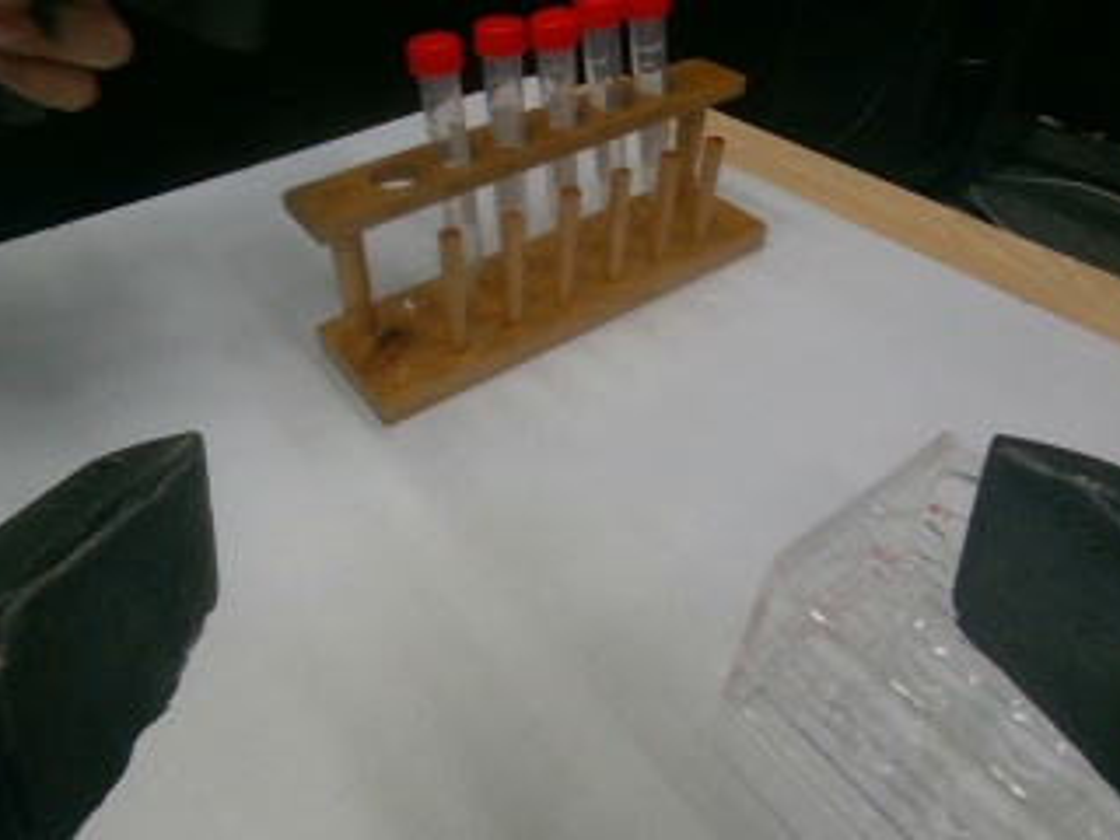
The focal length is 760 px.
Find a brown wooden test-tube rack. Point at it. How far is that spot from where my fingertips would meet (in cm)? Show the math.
Where the fingertips would meet: at (566, 477), depth ≈ 11.2 cm
Brown wooden test-tube rack: at (418, 341), depth ≈ 34.7 cm
Ahead = object depth − fingertip depth = 34.7 − 11.2 = 23.5 cm
Right of the fingertips ≈ -4.8 cm
Down from the fingertips ≈ -4.5 cm
Total distance = √(ahead² + right² + down²) = √(23.5² + (-4.8)² + (-4.5)²) = 24.4 cm
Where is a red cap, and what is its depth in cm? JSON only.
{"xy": [432, 50], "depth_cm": 29.7}
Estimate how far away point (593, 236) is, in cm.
40.3
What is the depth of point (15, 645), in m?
0.056
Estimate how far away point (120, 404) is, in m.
0.345
